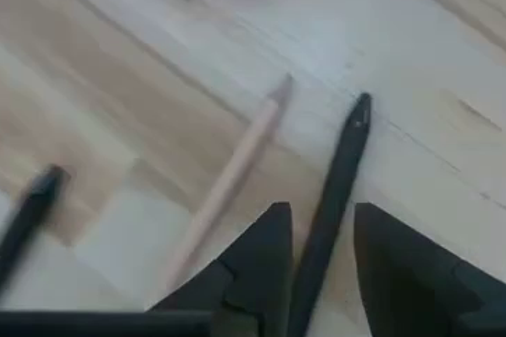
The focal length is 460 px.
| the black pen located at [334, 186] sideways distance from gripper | right: 1 cm |
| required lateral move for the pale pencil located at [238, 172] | left |
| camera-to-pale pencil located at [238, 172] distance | 17 cm |
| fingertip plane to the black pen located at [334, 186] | 5 cm |
